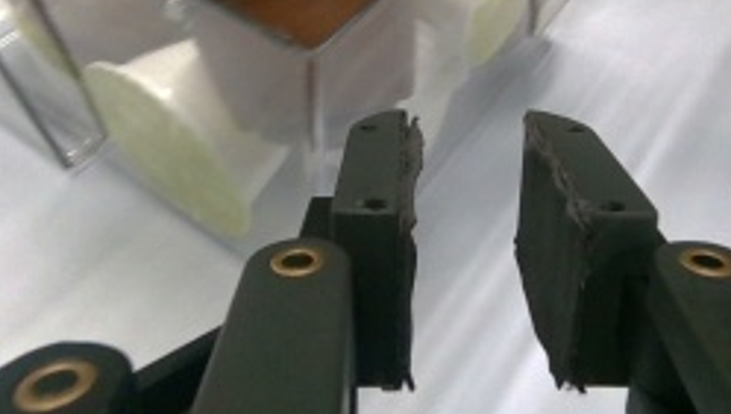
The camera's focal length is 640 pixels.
1. What's the depth to the spot at pixel <597, 397>?
A) 16.0cm B) 67.2cm C) 32.8cm D) 137.8cm
A) 16.0cm
2. Camera distance of the spot at pixel <374, 397>?
A) 9.3cm B) 16.1cm
B) 16.1cm
3. distance from camera to the spot at pixel <723, 10>?
A) 111.7cm B) 11.4cm C) 52.1cm D) 24.3cm
D) 24.3cm
4. How much farther away does the spot at pixel <1, 286> sit than the spot at pixel <324, 1>?
A) 4.9cm B) 3.4cm C) 2.4cm
A) 4.9cm
